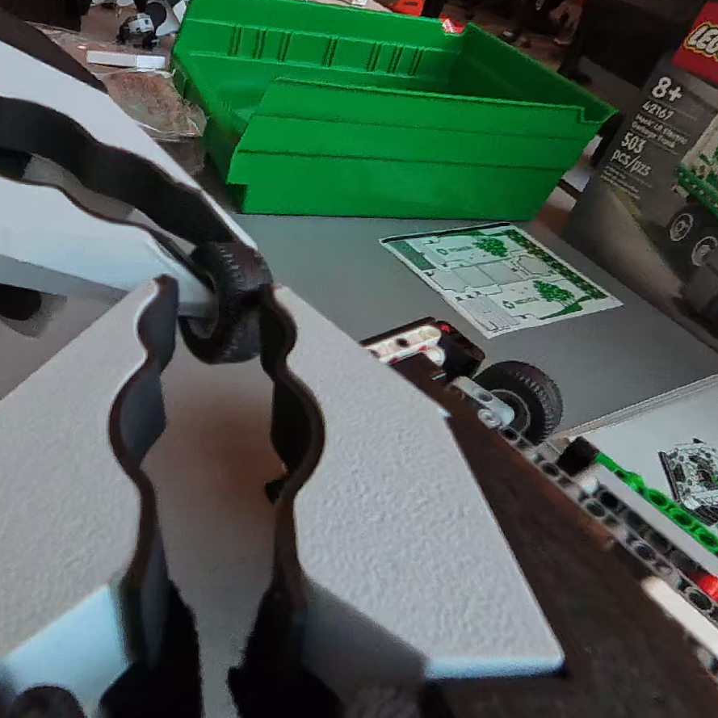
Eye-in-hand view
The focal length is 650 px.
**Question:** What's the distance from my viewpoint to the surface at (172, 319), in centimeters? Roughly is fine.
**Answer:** approximately 12 cm

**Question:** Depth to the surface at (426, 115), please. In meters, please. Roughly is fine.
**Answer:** approximately 0.46 m

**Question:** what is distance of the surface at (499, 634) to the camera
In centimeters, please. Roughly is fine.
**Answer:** approximately 7 cm

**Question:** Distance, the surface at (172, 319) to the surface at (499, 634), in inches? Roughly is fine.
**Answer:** approximately 3 in

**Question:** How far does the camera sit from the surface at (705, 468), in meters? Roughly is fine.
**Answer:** approximately 0.39 m

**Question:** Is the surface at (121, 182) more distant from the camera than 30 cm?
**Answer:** no

